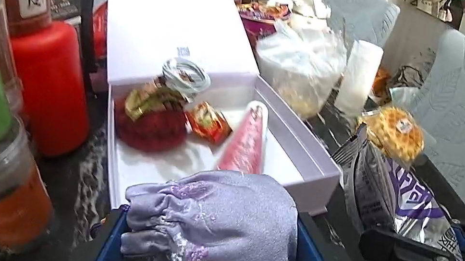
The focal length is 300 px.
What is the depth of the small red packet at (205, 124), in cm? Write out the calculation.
True size ≈ 4.3 cm
Opposite edges: (196, 134), (219, 111)
Size in the image = √((219 - 196)² + (134 - 111)²) = 33 px
Depth = focal length × true size / size in the image = 300 × 4.3 / 33 = 39.1 cm
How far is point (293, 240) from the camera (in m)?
0.101
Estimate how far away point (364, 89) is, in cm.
45.8
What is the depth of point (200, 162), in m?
0.357
